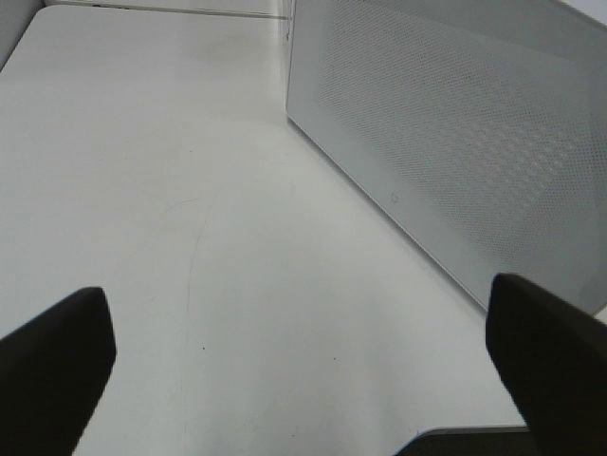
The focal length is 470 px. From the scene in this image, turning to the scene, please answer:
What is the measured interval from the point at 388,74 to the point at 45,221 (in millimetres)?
332

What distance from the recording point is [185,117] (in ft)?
1.783

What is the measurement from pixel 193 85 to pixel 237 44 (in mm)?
109

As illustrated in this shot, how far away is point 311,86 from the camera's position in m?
0.477

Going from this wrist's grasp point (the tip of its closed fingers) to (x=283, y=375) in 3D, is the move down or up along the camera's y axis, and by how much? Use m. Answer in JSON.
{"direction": "down", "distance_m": 0.097}

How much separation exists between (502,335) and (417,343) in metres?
0.286

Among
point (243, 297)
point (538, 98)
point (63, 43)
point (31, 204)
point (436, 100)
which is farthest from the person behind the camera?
point (63, 43)

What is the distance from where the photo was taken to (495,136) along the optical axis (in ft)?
1.040

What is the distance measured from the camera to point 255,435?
332 millimetres

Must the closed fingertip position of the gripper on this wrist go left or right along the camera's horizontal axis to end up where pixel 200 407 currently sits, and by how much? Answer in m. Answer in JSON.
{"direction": "left", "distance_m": 0.073}

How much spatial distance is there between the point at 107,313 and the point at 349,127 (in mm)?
360

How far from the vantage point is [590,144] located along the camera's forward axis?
0.872 ft

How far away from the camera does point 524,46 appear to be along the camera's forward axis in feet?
0.902

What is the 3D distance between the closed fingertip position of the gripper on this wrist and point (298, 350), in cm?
26.6

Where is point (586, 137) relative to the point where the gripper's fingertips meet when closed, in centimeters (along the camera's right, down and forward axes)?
(16.0, -7.1, 14.5)

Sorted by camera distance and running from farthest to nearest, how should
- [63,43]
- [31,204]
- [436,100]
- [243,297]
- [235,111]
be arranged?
1. [63,43]
2. [235,111]
3. [31,204]
4. [243,297]
5. [436,100]

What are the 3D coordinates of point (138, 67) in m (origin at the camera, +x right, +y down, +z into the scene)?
(-0.206, -0.176, 0.597)

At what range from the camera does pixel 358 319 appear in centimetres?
39.6

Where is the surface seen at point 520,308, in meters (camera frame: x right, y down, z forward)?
(0.049, 0.023, 0.106)

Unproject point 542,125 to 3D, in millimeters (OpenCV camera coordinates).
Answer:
(146, -49, 286)

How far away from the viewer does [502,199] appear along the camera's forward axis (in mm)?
334

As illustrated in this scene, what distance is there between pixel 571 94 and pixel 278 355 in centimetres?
26.8

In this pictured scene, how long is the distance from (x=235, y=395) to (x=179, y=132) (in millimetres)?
298

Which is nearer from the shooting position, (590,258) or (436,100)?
(590,258)

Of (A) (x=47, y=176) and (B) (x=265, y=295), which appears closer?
(B) (x=265, y=295)

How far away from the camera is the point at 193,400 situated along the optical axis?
0.344 m
